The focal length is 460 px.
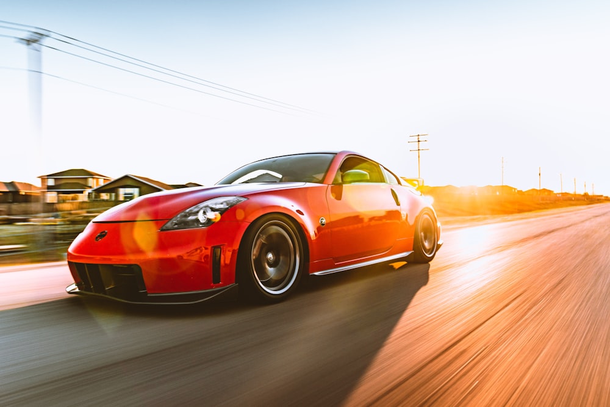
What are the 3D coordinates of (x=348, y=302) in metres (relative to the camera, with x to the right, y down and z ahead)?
(0.37, 0.84, 3.92)

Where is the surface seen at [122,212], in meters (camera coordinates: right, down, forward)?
(-1.47, 0.07, 3.72)

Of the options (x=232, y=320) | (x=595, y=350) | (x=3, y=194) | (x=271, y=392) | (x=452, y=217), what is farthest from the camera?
(x=3, y=194)

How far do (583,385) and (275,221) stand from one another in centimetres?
239

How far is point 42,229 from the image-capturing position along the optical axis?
11.5 m

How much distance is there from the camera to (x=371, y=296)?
13.5 feet

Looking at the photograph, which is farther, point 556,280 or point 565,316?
point 556,280

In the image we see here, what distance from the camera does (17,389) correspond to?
2062mm

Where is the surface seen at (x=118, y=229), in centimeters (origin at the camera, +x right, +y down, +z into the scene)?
(-139, 20, 346)

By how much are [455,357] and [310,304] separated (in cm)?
153

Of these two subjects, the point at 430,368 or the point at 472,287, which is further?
the point at 472,287

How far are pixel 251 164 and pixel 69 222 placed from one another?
20.8 meters

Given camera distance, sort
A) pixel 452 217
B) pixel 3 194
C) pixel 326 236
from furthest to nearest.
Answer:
pixel 3 194, pixel 452 217, pixel 326 236

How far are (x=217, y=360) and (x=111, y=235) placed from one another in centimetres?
151

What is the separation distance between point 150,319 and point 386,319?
5.59 feet

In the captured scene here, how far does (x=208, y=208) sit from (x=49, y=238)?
11.3 m

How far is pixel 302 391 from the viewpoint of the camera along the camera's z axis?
2.07m

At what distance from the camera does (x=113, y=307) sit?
3.71 metres

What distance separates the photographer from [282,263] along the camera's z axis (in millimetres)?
3938

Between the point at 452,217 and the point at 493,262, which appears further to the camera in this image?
the point at 452,217

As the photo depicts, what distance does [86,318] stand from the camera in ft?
11.0

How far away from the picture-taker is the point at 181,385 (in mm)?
2107

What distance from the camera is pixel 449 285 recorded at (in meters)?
4.66
